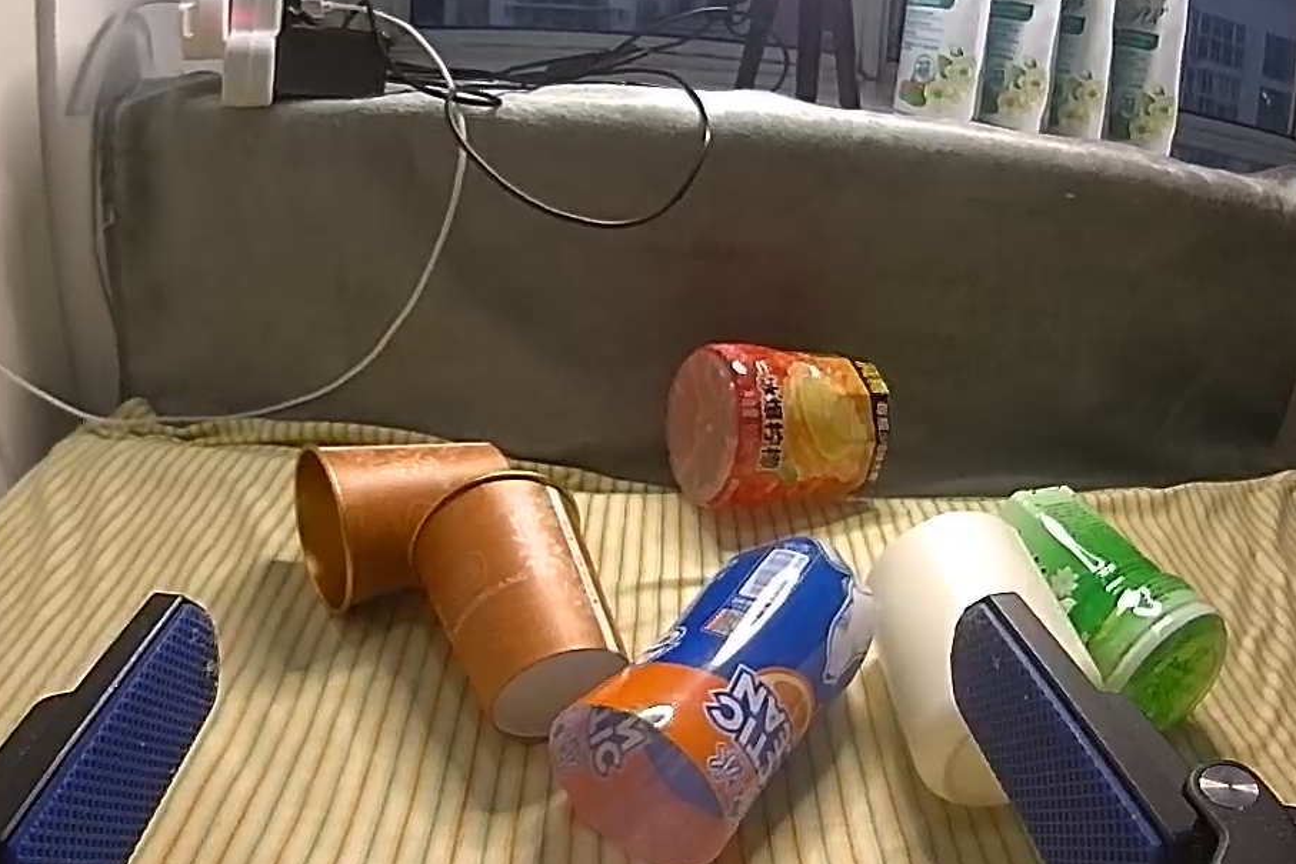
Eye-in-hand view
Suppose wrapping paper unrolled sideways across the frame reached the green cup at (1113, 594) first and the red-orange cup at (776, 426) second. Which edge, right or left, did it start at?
right
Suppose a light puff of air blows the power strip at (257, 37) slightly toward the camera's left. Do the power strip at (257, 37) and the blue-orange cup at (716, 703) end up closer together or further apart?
further apart
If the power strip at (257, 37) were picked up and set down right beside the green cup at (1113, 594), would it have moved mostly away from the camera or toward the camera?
toward the camera
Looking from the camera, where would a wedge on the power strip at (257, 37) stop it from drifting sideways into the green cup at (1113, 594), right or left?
right
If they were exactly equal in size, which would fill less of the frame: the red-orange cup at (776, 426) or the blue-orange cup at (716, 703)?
the red-orange cup
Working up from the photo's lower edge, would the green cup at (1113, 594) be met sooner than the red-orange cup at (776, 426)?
yes
